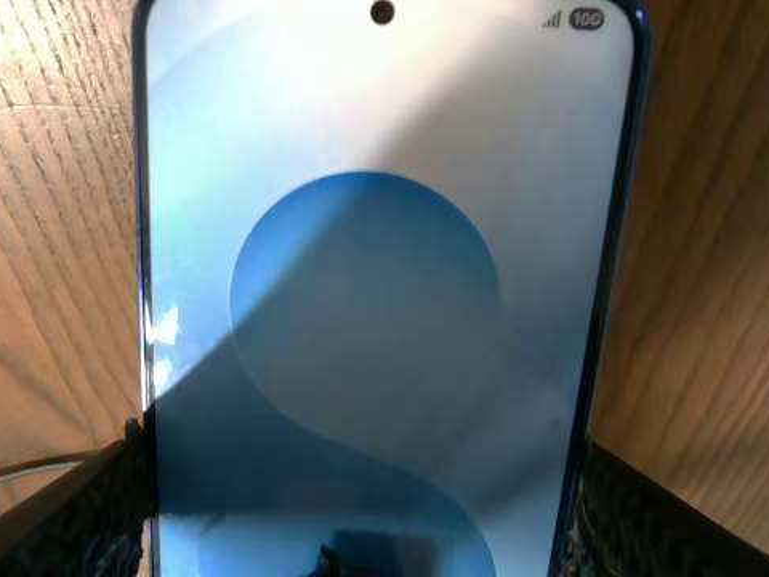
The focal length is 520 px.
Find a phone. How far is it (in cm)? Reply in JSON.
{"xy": [388, 138], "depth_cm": 7.1}
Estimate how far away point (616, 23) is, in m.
0.07
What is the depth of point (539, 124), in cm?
6.9
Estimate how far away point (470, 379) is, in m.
0.08
